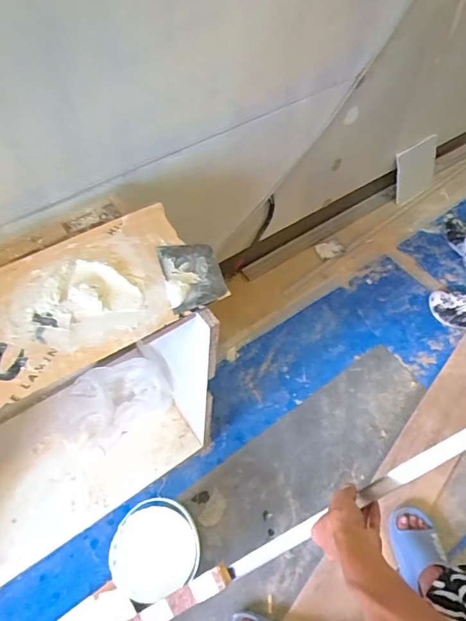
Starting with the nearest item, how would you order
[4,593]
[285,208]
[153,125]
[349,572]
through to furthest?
[349,572]
[153,125]
[4,593]
[285,208]

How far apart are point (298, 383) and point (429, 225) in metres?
0.870

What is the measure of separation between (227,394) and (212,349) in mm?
552

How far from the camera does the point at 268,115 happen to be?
3.544ft

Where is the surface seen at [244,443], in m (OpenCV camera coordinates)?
(0.031, 0.363, 1.274)

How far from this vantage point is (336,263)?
1670 millimetres

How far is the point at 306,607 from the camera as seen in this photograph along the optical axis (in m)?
1.082

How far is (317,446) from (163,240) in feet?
2.558

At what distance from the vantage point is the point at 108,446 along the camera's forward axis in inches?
48.35

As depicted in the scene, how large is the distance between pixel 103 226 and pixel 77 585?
0.830 metres

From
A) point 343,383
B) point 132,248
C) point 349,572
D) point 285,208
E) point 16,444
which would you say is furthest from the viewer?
point 285,208

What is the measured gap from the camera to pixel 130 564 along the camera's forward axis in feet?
3.262

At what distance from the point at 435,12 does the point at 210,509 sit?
1.473 m

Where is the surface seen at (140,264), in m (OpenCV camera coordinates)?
(-0.158, -0.078, 0.795)

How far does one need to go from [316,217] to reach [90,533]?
1.223 meters

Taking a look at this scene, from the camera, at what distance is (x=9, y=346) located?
69.7cm

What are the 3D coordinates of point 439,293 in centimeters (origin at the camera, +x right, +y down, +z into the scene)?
(69.5, -5.7, 157.4)

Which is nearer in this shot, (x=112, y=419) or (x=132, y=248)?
(x=132, y=248)

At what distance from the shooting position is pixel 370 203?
1.842 meters

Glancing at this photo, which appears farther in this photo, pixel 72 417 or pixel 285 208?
pixel 285 208

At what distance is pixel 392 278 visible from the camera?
1644 millimetres

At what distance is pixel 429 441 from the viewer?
1304mm
